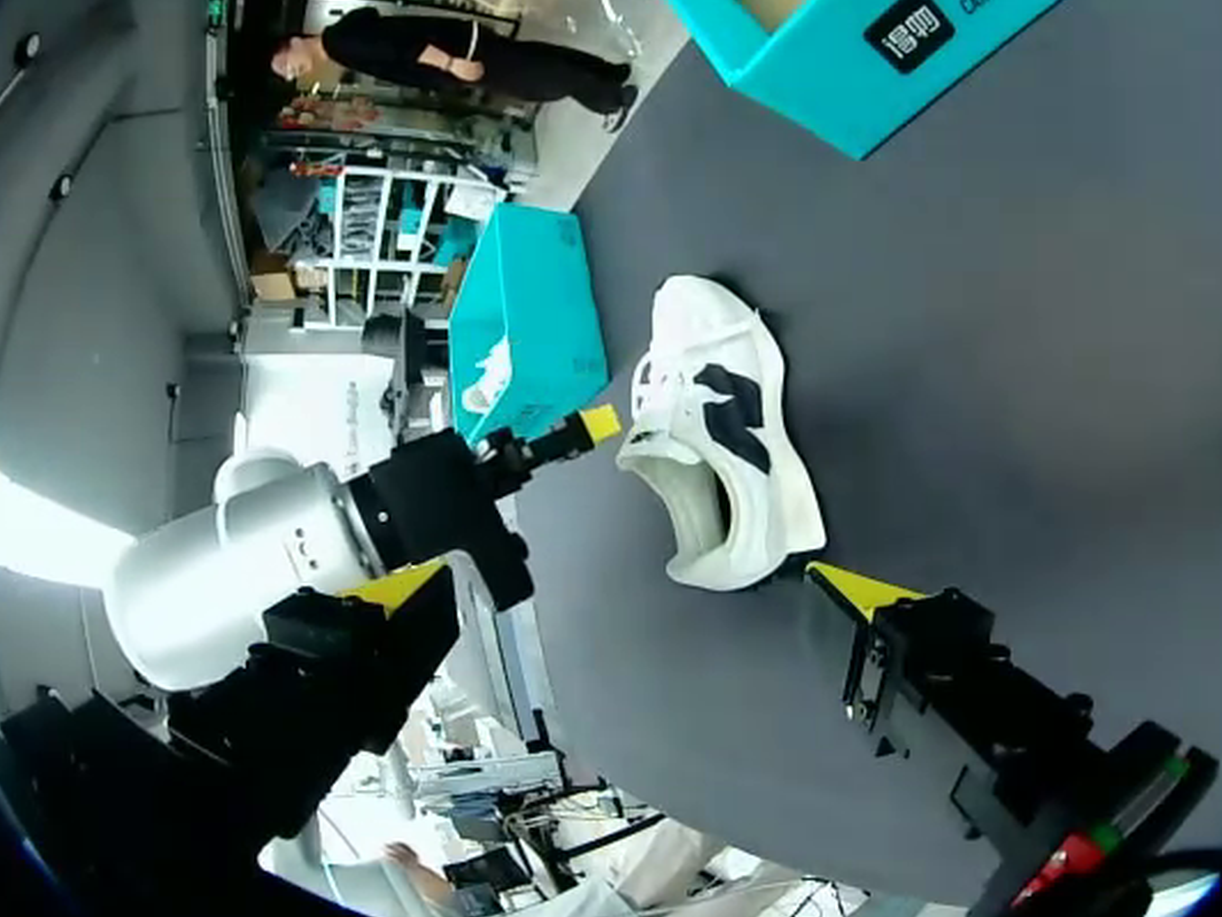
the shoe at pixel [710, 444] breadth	13.6 centimeters.
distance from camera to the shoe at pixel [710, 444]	35.6 centimeters.
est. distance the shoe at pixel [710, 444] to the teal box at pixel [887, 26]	32.0 centimeters.
